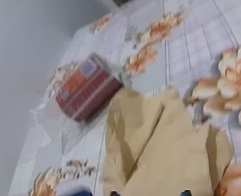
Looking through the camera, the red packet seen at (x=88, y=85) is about 0.324 m away.
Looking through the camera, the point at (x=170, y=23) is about 0.386 m away.
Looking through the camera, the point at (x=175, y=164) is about 0.155 m away.
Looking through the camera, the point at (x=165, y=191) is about 0.146 m away.
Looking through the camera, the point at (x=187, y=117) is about 0.218 m away.
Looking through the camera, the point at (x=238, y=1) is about 0.289 m away.
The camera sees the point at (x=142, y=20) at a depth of 0.493 m.
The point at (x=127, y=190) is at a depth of 0.165 m.
